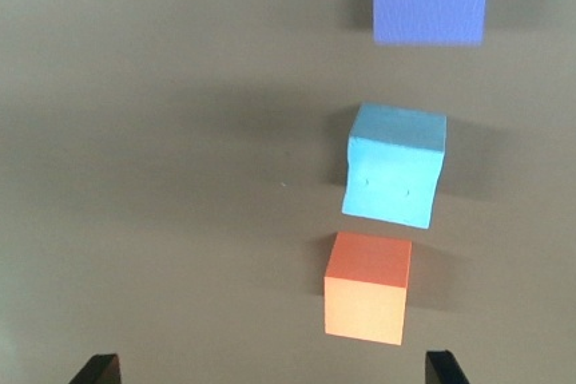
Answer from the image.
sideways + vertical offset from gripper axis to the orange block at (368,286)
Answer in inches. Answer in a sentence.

To center the orange block at (368,286) on the tool axis, the gripper moves 2.3 in right and 2.1 in down.

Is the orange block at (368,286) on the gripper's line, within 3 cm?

No.

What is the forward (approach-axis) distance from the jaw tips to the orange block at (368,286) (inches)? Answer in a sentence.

Projected onto the approach axis, the distance from the fingertips to the orange block at (368,286) comes to 8.7 in.

